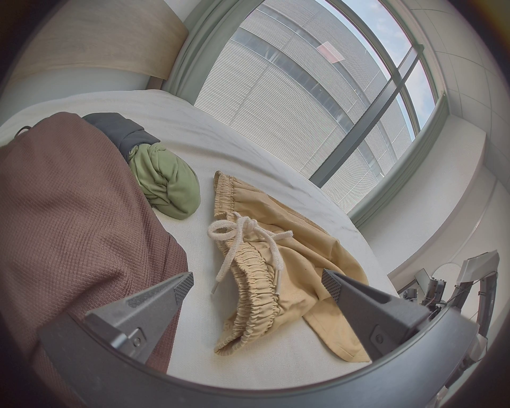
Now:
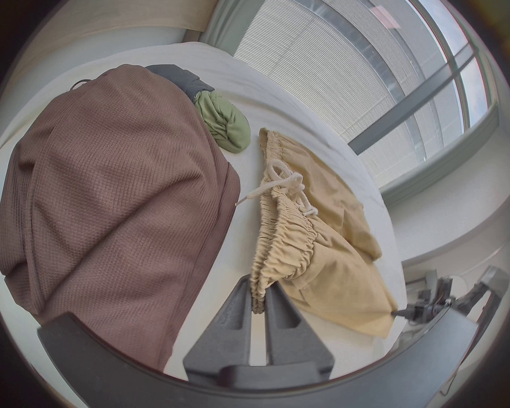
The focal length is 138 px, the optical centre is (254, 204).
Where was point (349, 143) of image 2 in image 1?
[310, 179]
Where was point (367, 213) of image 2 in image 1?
[344, 246]
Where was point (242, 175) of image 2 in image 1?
[189, 247]
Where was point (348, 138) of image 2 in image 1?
[308, 173]
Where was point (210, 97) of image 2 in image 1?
[149, 152]
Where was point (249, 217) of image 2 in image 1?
[204, 308]
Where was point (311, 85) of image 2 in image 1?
[268, 130]
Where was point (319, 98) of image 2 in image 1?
[276, 141]
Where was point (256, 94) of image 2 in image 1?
[212, 143]
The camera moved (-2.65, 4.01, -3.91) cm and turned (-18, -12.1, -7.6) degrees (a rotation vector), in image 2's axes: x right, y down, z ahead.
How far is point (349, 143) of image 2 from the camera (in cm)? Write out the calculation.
Match in image 1: (310, 179)
Lens distortion: too large to triangulate
Depth by eye ≈ 115.4 cm
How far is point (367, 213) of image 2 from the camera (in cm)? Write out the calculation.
Match in image 1: (344, 246)
Lens distortion: too large to triangulate
Depth by eye ≈ 47.1 cm
